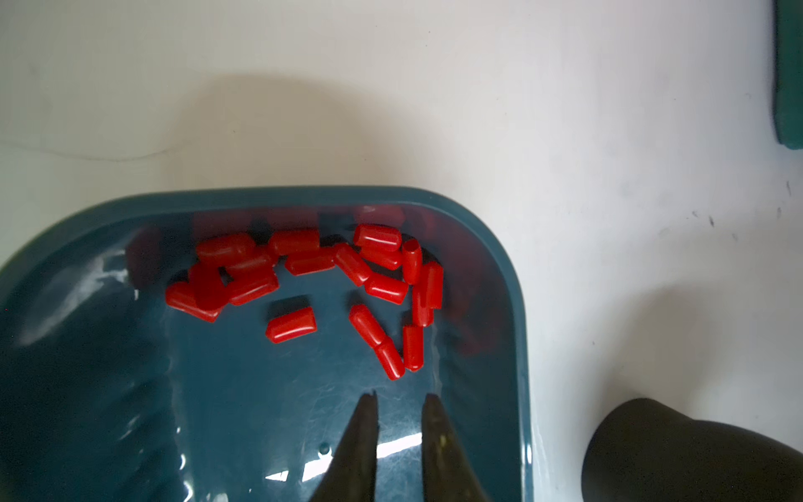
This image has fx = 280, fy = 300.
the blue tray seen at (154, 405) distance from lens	128 millimeters.
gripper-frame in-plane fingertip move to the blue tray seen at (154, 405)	Left by 113 millimeters, down by 29 millimeters.
